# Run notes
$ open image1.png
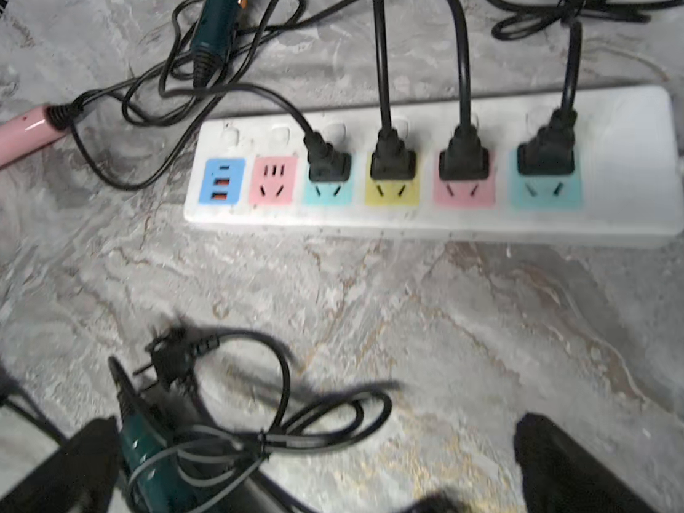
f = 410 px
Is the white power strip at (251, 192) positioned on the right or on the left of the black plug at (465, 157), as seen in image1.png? left
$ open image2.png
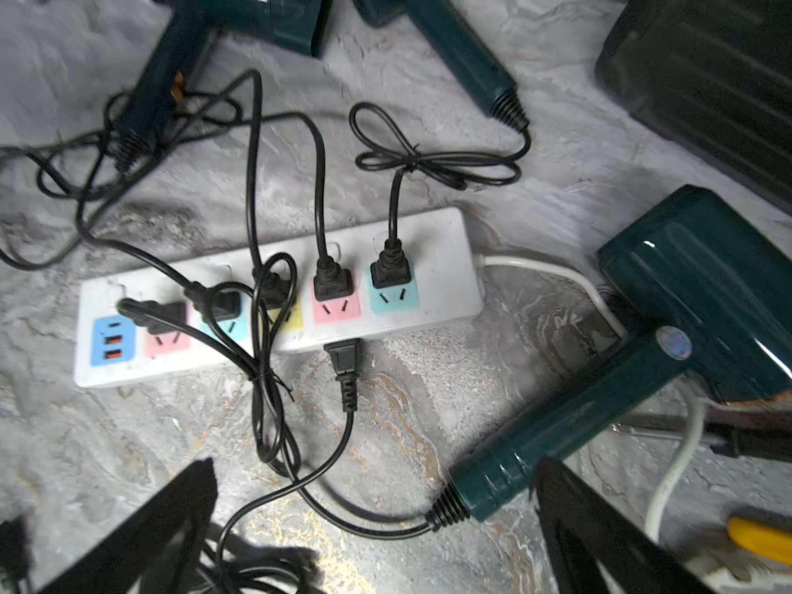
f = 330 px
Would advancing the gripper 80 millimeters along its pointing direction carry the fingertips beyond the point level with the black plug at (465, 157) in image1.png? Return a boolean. false
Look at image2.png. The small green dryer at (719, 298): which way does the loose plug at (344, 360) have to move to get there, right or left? right
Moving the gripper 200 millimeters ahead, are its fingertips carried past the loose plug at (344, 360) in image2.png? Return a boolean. true
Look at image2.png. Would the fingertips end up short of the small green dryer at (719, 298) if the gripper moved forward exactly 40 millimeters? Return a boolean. true
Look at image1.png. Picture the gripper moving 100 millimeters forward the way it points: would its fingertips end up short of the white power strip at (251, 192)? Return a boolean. true
